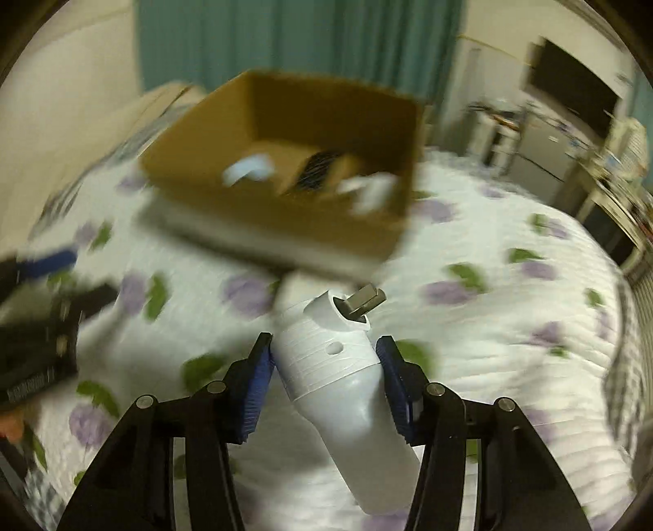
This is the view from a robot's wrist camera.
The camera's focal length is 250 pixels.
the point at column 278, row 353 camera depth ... 100 millimeters.
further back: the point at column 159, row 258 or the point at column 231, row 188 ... The point at column 159, row 258.
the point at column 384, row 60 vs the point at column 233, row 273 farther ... The point at column 384, row 60.
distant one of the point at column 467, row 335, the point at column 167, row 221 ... The point at column 167, row 221.
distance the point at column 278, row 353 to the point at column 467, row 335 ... 143 millimeters.
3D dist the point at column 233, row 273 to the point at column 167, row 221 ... 117 millimeters.
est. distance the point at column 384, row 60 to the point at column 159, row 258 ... 2118 millimeters.
